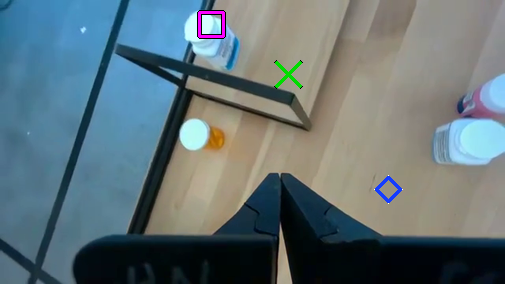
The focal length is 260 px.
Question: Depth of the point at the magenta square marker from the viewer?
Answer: Somewhere near 294 mm.

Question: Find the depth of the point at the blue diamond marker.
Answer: Approximately 342 mm.

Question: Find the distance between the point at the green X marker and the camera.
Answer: It's about 351 mm away.

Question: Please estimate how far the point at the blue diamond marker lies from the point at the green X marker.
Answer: Approximately 207 mm.

